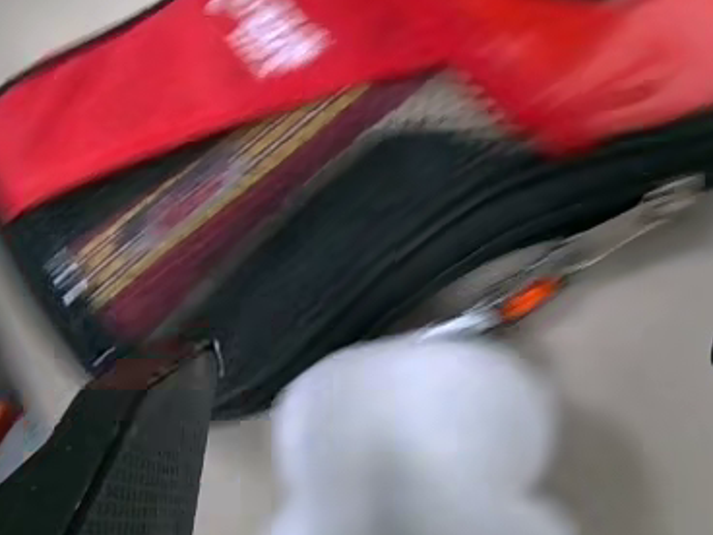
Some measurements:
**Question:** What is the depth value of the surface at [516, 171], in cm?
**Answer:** 17.2

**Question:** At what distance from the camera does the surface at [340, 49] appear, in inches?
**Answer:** 7.6

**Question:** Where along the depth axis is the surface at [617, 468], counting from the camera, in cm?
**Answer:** 15.1

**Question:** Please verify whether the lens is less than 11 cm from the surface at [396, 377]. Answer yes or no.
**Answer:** No

